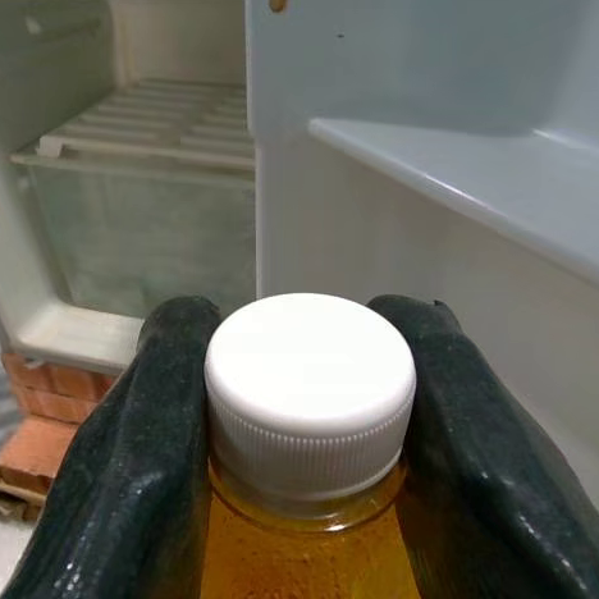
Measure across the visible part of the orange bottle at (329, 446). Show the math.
Physical span: about 2.4 cm
Opposite edges: (211, 446), (401, 446)
Span in pixels = 401 - 211 = 190 px
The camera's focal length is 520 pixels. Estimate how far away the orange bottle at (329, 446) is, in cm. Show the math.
Depth = focal length * physical span / span in pixels = 520 * 2.4 / 190 = 6.6 cm
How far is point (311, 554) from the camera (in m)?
0.069
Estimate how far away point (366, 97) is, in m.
0.255
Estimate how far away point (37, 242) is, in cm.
68.0
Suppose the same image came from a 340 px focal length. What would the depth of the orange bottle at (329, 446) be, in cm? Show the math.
Depth = focal length * physical span / span in pixels = 340 * 2.4 / 190 = 4.3 cm
